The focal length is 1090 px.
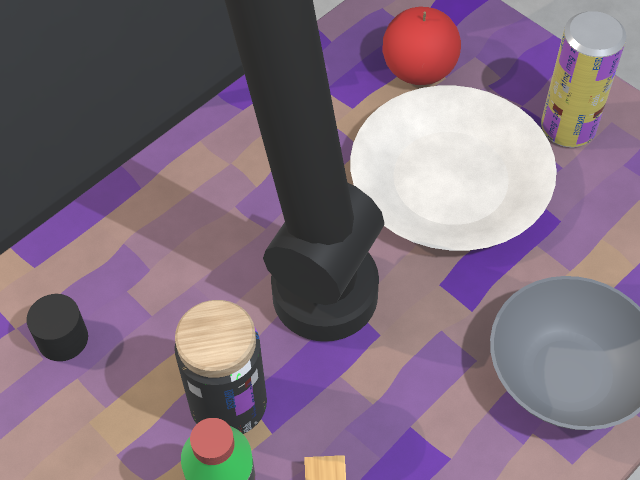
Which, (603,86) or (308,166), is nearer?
(308,166)

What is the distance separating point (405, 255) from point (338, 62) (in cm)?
23.7

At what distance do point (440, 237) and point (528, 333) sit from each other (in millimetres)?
116

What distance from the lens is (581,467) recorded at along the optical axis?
865 millimetres

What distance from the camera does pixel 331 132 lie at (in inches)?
29.77

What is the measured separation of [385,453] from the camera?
0.87 metres

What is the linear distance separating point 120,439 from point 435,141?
1.326ft

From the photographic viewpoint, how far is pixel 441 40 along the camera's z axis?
102.8 cm

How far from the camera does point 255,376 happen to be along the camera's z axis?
2.681 feet

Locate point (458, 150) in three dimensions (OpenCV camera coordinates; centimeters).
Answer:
(13.1, -8.5, 103.2)

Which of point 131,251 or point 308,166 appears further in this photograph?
point 131,251

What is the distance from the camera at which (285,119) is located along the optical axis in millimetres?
724

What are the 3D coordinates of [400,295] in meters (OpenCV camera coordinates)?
(0.070, 0.048, 0.951)

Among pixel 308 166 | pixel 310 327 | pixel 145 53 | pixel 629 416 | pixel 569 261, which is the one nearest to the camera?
pixel 308 166

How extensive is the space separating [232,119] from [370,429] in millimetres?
347

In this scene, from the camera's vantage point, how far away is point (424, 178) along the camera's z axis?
1014 millimetres

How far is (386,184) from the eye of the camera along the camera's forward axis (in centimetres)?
100.7
